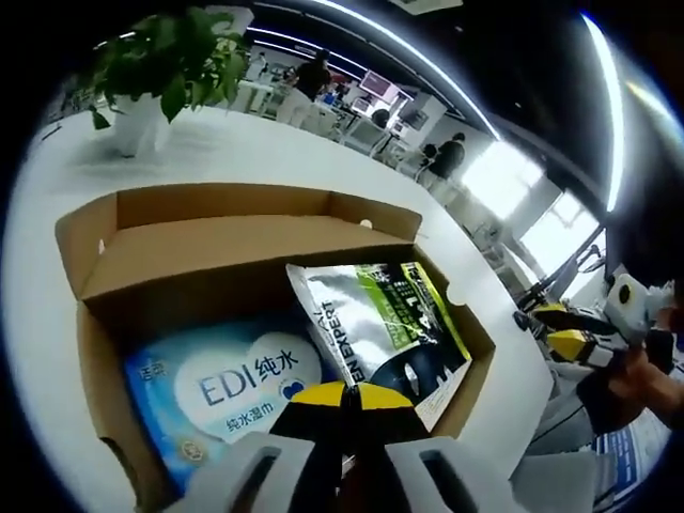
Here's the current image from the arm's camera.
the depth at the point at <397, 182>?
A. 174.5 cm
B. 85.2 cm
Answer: B. 85.2 cm
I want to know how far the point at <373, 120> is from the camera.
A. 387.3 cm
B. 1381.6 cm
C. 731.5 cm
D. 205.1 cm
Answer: D. 205.1 cm
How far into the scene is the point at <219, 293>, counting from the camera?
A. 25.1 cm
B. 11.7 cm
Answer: B. 11.7 cm
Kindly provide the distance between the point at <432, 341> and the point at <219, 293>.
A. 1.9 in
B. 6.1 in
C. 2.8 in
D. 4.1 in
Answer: B. 6.1 in
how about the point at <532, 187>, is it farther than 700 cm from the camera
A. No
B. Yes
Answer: A. No
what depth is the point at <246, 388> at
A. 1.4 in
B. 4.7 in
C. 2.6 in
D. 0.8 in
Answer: B. 4.7 in
